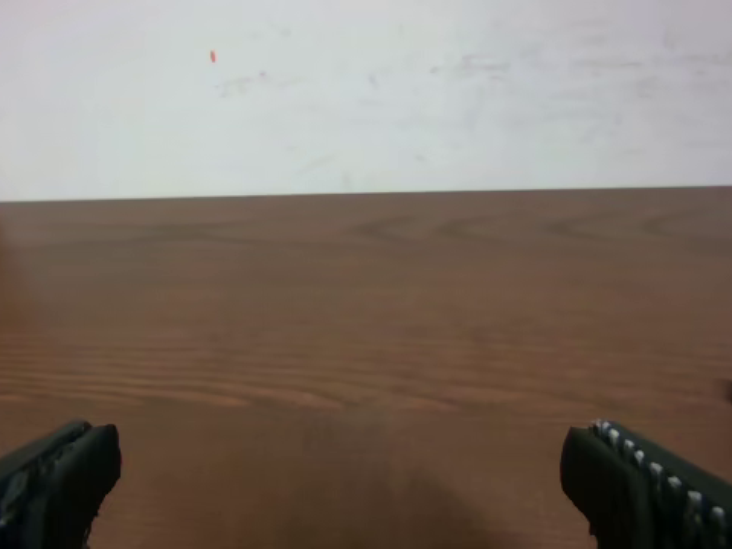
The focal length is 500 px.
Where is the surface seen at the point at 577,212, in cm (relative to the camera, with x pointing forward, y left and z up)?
(54.5, -22.8, 6.7)

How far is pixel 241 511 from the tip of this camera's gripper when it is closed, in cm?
19.9

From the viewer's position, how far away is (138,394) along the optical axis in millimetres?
334

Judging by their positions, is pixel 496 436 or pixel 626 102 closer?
pixel 496 436

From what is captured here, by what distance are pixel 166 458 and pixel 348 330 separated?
0.517 ft

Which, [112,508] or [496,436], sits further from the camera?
[496,436]

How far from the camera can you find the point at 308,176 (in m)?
0.605

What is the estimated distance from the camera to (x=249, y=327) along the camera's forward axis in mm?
393

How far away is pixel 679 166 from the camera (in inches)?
23.25

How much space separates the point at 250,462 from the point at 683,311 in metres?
0.341

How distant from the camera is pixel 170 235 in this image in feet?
1.753

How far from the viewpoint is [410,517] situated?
256 mm

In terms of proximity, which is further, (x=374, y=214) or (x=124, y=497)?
(x=374, y=214)

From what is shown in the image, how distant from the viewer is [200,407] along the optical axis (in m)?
0.322

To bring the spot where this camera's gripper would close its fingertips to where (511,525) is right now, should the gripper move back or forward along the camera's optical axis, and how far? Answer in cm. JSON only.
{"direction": "forward", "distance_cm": 15.6}

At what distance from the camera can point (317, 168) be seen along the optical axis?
59.9cm

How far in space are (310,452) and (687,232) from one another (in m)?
0.433

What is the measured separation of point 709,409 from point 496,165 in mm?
356

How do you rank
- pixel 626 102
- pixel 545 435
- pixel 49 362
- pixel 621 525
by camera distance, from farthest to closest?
pixel 626 102 → pixel 49 362 → pixel 545 435 → pixel 621 525

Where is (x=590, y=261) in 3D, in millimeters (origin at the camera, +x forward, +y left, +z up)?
(460, -204, 12)

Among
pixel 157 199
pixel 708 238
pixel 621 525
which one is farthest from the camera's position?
pixel 157 199

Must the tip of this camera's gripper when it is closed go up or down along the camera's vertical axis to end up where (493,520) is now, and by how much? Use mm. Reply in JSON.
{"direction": "down", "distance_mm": 92}

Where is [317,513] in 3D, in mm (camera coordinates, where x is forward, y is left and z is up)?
(258, 25, -125)

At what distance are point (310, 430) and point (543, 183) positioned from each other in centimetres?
44.0

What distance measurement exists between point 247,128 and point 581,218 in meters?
0.385

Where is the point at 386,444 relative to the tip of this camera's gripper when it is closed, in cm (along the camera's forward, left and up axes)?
(20.0, -1.7, -6.7)

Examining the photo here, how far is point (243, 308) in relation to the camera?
414mm
